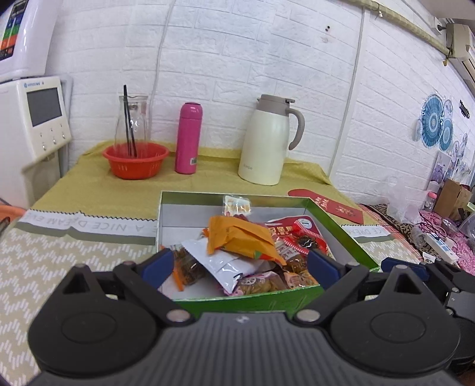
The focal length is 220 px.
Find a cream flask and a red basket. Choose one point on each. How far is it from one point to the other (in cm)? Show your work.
Cream flask: at (267, 142), depth ≈ 59.4 cm
Red basket: at (135, 160), depth ≈ 45.6 cm
Difference in the image plane ≈ 31.9 cm
Depth difference = 59.4 - 45.6 = 13.8 cm
Distance = √(difference in the image plane² + depth difference²) = √(31.9² + 13.8²) = 34.8 cm
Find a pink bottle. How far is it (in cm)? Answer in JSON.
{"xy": [188, 138], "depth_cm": 56.6}
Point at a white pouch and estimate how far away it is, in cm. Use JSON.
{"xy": [220, 261], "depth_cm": 23.1}
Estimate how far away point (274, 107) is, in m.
0.565
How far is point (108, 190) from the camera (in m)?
0.429
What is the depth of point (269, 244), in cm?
24.8
